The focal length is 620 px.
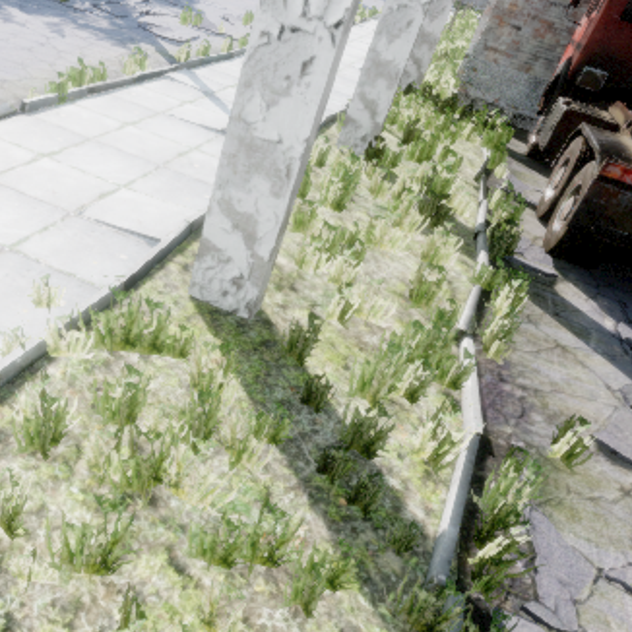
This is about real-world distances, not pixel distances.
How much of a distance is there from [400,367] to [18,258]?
3.21 meters

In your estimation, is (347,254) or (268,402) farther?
(347,254)

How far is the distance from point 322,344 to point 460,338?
1478 mm

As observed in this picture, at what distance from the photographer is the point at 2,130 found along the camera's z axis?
7.01 meters

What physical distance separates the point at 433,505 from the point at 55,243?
12.4 ft

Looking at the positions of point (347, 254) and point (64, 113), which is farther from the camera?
point (64, 113)

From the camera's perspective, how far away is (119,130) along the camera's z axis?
8.19 metres

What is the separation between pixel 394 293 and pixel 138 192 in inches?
116

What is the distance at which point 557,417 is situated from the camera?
5.52m

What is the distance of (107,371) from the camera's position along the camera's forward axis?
4099mm

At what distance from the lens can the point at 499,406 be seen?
5.38m

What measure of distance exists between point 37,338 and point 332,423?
2.13m

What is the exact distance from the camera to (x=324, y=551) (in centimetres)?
317

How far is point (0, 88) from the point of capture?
822 centimetres

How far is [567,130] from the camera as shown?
35.9ft

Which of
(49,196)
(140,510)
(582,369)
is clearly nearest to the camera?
(140,510)

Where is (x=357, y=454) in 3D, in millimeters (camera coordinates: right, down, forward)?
(254, 951, 4258)

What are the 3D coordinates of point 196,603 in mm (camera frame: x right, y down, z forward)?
(-592, 1413, 2913)

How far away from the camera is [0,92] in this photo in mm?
8088

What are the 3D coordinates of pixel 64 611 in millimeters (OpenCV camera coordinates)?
(-1153, 1358, 2636)

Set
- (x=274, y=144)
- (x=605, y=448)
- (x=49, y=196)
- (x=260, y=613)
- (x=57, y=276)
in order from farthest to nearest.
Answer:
(x=49, y=196) > (x=605, y=448) > (x=57, y=276) > (x=274, y=144) > (x=260, y=613)

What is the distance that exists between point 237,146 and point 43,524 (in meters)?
2.96

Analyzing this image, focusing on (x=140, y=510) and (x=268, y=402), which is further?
(x=268, y=402)
